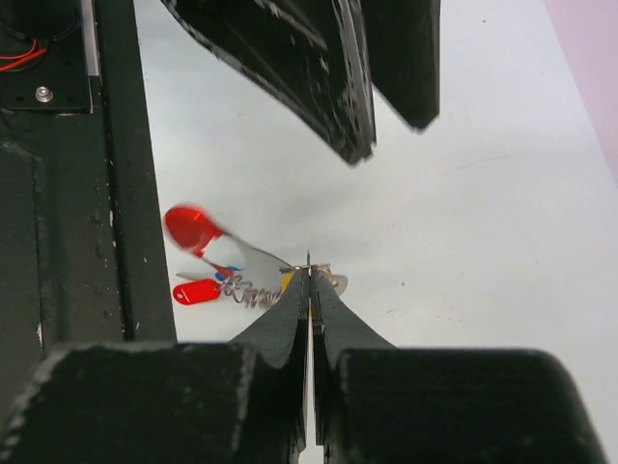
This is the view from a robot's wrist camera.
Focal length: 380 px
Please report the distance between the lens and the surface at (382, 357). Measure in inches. ~1.3 in.
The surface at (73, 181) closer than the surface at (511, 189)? Yes.
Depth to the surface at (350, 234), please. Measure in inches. ~16.9 in.
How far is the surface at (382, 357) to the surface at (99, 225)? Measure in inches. ~14.5 in.
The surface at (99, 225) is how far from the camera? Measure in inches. ~13.5 in.
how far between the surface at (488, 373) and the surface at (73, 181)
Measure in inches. ~15.6 in.
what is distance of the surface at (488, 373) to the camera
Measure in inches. ~1.3 in.
